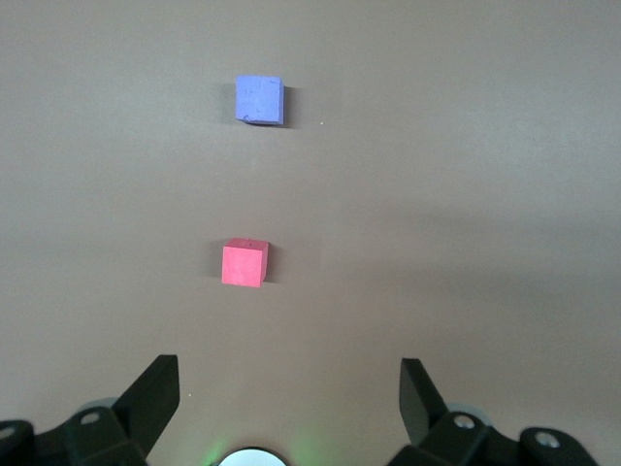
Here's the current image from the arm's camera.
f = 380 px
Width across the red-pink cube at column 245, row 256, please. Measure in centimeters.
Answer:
Around 6.6 cm across.
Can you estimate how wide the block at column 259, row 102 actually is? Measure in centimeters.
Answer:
Just about 6.6 cm.
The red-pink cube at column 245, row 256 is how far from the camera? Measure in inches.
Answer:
22.4 in, roughly.
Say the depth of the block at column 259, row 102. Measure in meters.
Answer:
It's 0.521 m away.
